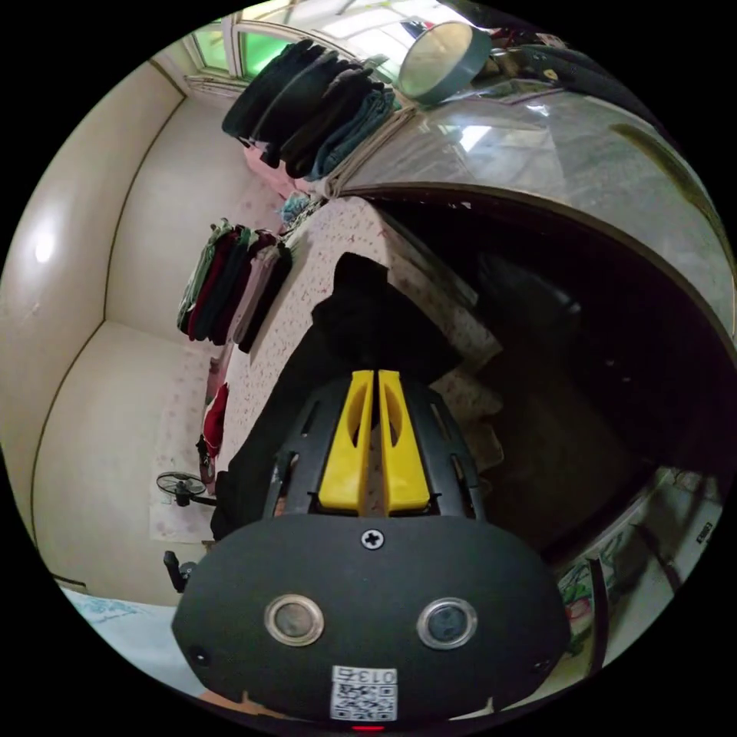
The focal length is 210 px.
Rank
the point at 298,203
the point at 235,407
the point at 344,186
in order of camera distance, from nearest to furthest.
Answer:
the point at 344,186
the point at 235,407
the point at 298,203

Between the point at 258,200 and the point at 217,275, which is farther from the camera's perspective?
the point at 258,200

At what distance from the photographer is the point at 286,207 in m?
1.429

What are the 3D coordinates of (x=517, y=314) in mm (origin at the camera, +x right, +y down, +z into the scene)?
(489, -193, 593)

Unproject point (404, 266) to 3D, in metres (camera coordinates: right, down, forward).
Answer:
(0.049, -0.146, 0.271)

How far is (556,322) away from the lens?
46.1cm

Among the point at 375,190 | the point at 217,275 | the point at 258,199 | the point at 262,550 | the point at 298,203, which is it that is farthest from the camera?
the point at 258,199

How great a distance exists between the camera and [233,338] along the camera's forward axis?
0.691 meters

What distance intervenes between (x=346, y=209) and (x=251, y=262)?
1.067 ft

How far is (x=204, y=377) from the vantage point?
8.553 feet

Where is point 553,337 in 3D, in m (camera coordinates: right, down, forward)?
(0.550, -0.107, 0.498)

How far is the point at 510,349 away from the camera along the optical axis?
0.631m

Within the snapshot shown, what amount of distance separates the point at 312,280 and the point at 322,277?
5.1cm

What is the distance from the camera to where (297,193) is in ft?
4.709

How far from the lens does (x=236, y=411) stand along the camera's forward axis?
2.378 feet

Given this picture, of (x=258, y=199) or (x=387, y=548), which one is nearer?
(x=387, y=548)

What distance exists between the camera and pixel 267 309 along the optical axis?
2.237 feet

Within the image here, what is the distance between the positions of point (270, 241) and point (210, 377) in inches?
116.32

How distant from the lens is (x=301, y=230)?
73.5 cm

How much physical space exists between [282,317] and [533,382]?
0.768 meters

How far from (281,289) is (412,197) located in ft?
1.695

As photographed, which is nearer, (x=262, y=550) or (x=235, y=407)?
(x=262, y=550)

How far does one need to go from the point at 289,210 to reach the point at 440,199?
1.819 meters
